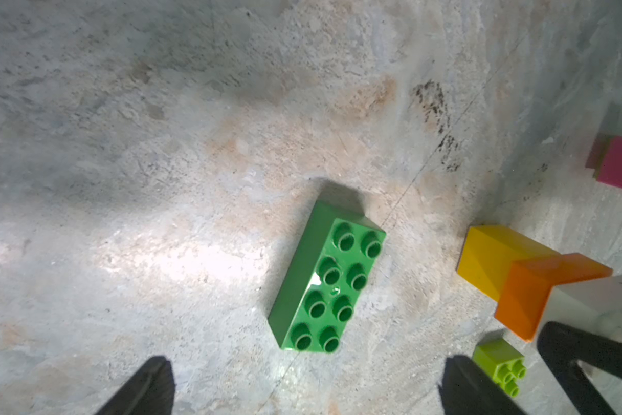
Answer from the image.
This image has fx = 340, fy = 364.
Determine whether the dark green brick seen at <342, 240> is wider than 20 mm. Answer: yep
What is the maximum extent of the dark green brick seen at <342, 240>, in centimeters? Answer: The actual length of the dark green brick seen at <342, 240> is close to 6.6 cm.
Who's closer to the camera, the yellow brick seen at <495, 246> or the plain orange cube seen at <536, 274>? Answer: Out of the yellow brick seen at <495, 246> and the plain orange cube seen at <536, 274>, closest to the camera is the plain orange cube.
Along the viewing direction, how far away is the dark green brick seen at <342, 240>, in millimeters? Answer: The z-distance from the camera to the dark green brick seen at <342, 240> is 157 mm.
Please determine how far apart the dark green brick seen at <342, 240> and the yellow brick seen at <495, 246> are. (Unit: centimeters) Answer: The real-world distance between the dark green brick seen at <342, 240> and the yellow brick seen at <495, 246> is approximately 10.7 cm.
